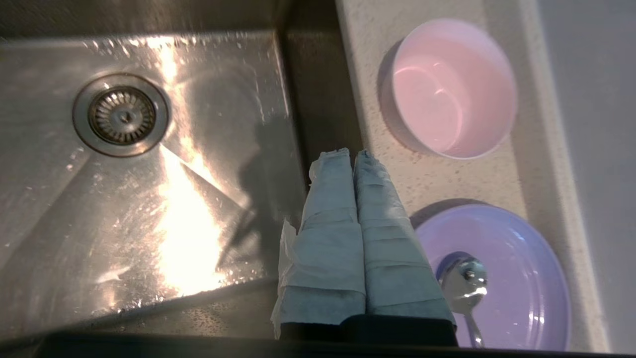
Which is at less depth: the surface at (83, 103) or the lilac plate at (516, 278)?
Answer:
The lilac plate at (516, 278)
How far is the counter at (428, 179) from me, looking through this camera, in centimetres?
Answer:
30.5 centimetres
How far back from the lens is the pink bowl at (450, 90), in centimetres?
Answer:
31.9 centimetres
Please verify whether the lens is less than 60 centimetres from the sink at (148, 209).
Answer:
Yep
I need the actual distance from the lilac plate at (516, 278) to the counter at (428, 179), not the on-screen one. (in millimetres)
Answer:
126 millimetres
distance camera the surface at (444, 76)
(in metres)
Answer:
0.317 metres
